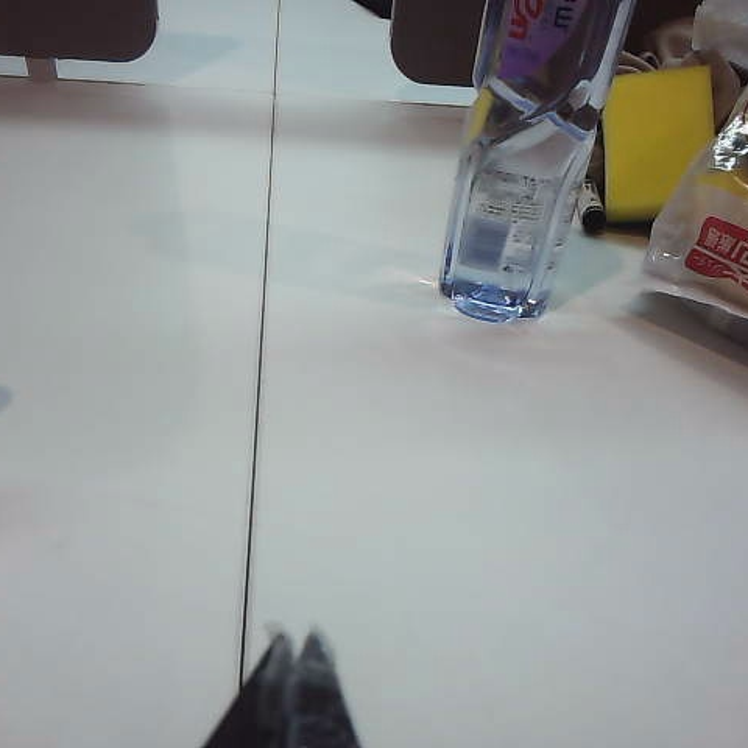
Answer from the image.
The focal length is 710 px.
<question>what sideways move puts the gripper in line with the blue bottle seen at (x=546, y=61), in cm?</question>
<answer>8.0 centimeters right</answer>
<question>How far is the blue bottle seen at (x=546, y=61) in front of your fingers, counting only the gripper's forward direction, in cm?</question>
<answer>approximately 26.6 centimeters</answer>
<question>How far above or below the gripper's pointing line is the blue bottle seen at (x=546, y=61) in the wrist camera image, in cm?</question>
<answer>3.6 centimeters up</answer>
